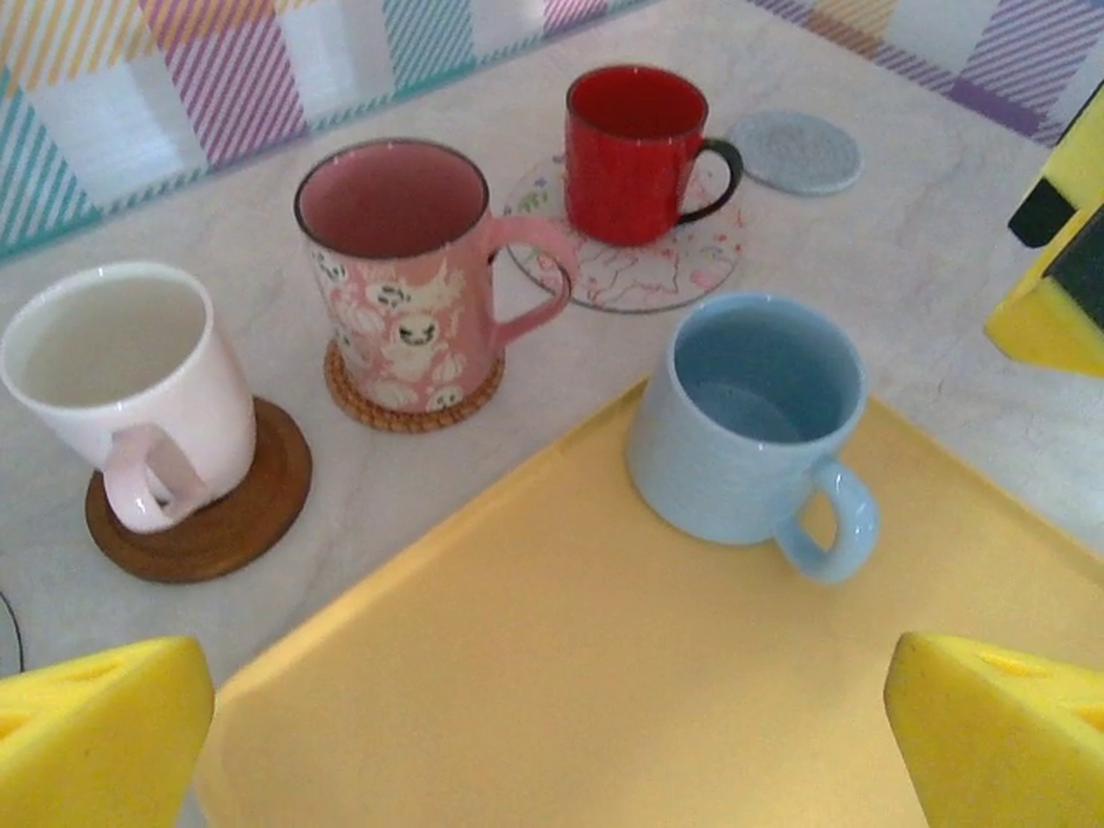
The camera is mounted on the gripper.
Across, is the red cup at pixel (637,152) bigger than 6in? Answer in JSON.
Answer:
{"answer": false}
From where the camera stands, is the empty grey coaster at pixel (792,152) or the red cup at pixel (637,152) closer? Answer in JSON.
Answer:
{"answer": "red cup"}
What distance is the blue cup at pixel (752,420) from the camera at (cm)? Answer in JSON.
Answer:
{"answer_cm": 38.1}
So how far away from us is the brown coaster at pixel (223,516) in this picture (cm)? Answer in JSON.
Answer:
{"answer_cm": 33.8}
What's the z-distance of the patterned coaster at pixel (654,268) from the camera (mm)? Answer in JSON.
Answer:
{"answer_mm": 460}
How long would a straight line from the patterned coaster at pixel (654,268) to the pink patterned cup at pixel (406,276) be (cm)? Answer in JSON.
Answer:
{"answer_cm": 22.0}
